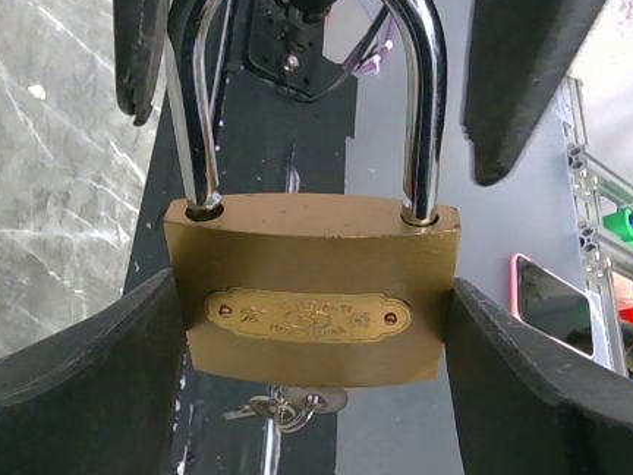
Q: How far from the camera would you say the spot at (318, 16) is? Use cm. Answer in JSON.
A: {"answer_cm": 48.4}
Q: The spot at (260, 439) — depth? Use cm. Answer in JSON.
A: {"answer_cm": 36.1}
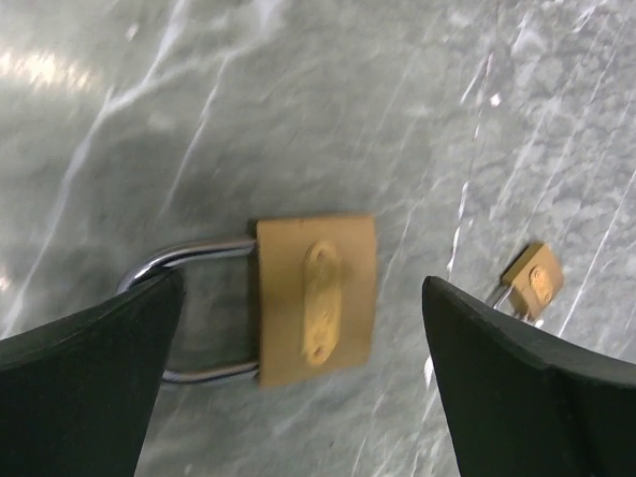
Q: How far from the camera would you say the spot at (554, 11) is? Use cm. Answer in JSON.
A: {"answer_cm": 21.3}
Q: The spot at (477, 259) — depth? Use cm. Answer in JSON.
A: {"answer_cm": 22.4}
